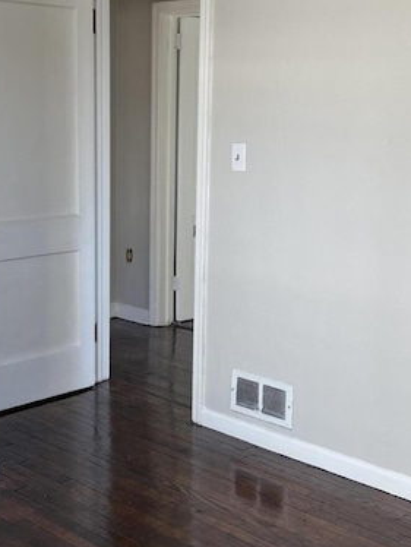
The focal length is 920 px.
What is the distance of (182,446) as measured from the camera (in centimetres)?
399

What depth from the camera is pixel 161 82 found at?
5.77 metres

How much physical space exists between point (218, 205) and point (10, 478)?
1.45 m

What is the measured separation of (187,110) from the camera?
5.90m

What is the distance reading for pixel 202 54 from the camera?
13.1 ft

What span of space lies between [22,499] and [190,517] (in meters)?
0.63

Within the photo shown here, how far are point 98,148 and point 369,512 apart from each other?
2.19 m

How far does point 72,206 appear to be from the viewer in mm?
4467

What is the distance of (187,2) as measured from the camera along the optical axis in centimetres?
565

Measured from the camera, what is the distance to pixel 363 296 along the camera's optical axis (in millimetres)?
3582

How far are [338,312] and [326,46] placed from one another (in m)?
1.03

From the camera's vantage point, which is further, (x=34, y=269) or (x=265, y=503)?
(x=34, y=269)

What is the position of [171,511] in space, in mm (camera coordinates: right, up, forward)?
(-124, -860, 3356)

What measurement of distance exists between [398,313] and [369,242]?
29 centimetres

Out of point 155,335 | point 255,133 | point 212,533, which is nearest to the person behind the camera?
point 212,533

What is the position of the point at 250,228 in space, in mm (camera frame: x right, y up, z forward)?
(190, 190, 3933)

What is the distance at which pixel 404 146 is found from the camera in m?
3.39

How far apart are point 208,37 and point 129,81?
205 centimetres

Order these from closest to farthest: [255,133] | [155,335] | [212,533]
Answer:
[212,533] < [255,133] < [155,335]

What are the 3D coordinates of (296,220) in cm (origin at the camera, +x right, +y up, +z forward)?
(36, 22, 377)

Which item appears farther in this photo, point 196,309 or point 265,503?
point 196,309

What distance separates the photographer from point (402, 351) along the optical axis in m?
3.49
